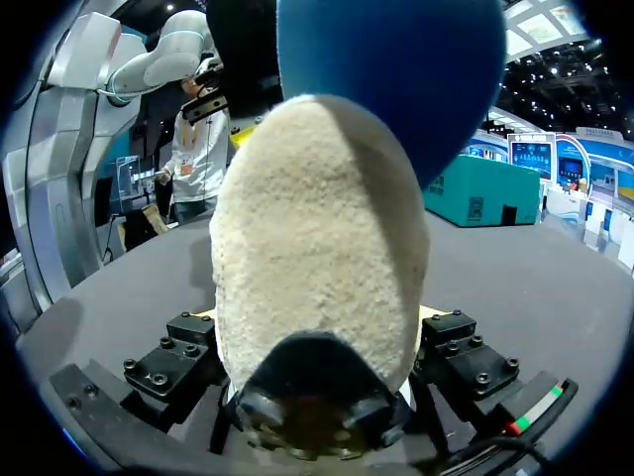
How far is the spot at pixel <461, 266> from me, looking through this camera in millimeters? A rough figure will do. Return JSON.
Answer:
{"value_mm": 208}
Depth of the spot at pixel <467, 191> from the viewer in millimeters? A rough figure will do. Return JSON.
Answer:
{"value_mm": 323}
From where the camera sits, does the spot at pixel <342, 344> lie nearer than the spot at pixel <474, 286>? Return JSON.
Answer:
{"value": true}
I want to know how far the spot at pixel <396, 209> is from the camera. Use millimeters. A rough figure will do. Return JSON.
Answer:
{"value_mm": 54}
Find the depth of the spot at pixel <190, 341>. Use millimeters. A rough figure will do. Return JSON.
Answer:
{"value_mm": 61}
How far does the camera sit from the spot at pixel <173, 153> in millimeters? A rough figure will do. Return JSON.
Answer:
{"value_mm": 1038}
The spot at pixel <396, 209> to the spot at pixel <461, 266>, how far in millimeters? A rough figure will do. Return JSON.
Answer:
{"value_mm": 219}
Measure the straight-line distance from the spot at pixel <190, 341> to the spot at pixel <467, 191>. Use millimeters. A rough figure will do. Return JSON.
Answer:
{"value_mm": 432}
